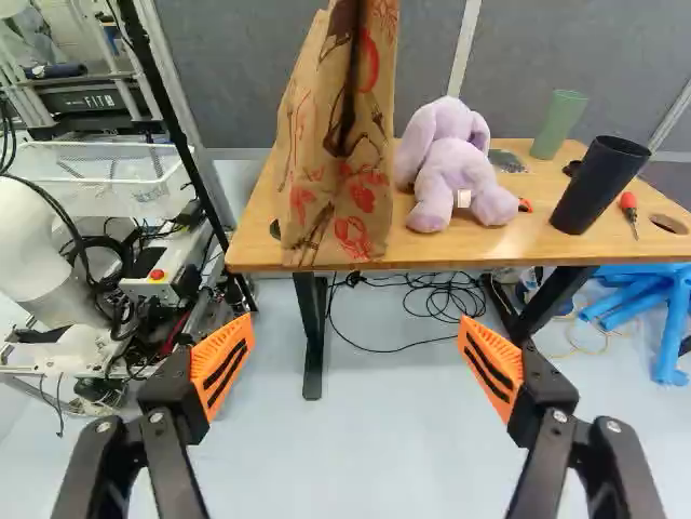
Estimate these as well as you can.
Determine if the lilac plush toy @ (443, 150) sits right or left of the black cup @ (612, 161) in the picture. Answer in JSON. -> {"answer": "left"}
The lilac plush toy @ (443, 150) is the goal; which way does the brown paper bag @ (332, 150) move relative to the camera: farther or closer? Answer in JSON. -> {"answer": "farther"}
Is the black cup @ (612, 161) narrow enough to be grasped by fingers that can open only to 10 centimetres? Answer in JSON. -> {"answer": true}
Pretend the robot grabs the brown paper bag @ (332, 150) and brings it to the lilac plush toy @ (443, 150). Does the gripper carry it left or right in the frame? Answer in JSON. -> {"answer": "right"}
